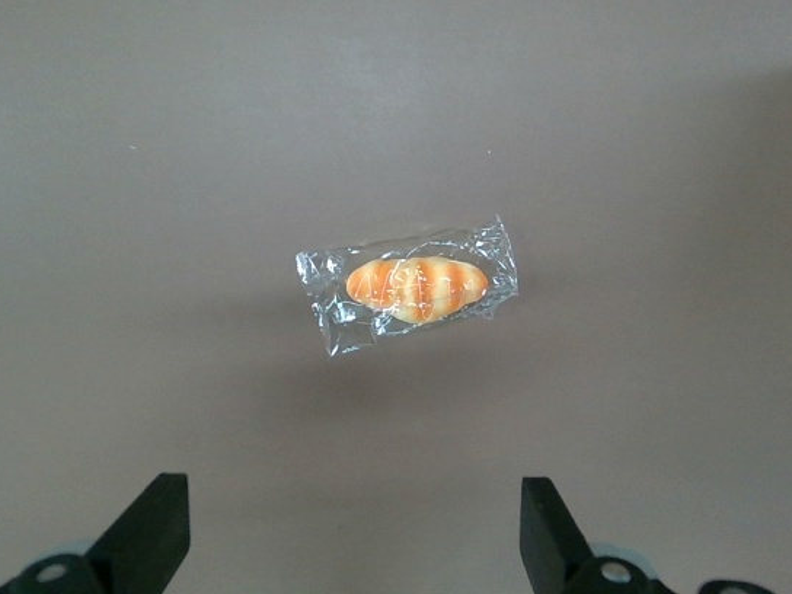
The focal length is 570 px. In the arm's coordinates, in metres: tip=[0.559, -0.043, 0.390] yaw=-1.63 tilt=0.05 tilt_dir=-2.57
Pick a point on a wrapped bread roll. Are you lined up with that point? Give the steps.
Wrapped bread roll: at (415, 286)
Spot straight below the gripper: (364, 248)
Gap right in the image ≈ 0.045 m
Gap up in the image ≈ -0.030 m
Image right, in the arm's axes = (cos(yaw), sin(yaw)) = (cos(-1.63), sin(-1.63)) = (-0.059, -0.998)
Image up, in the arm's axes = (-sin(yaw), cos(yaw)) = (0.998, -0.059)
Move = gap right × image right + gap up × image up = 0.045 × (-0.059, -0.998) + (-0.030) × (0.998, -0.059) = (-0.033, -0.043) m
Goal = tip + move = (0.559, -0.043) + (-0.033, -0.043) = (0.526, -0.086) m
Distance to move = √((-0.033)² + (-0.043)²) = 0.054 m
Lined up (within 0.02 m)? 0.054 ≥ 0.02, so no
